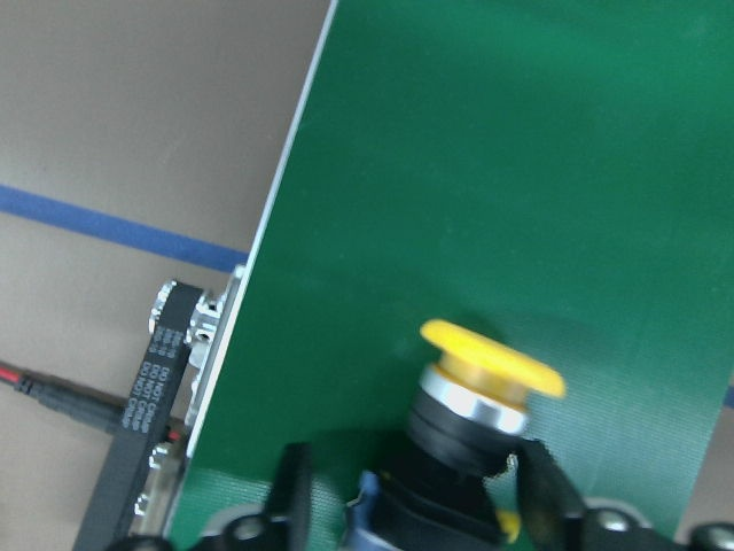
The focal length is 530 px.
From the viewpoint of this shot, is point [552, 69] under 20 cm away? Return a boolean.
true
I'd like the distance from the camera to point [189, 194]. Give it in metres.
Roughly 0.21 m.
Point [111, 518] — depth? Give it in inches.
That's 6 in.
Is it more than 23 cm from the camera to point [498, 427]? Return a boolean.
false
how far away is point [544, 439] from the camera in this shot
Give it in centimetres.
The camera is 16 cm from point [544, 439].
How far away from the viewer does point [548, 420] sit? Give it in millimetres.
Maybe 157 mm.
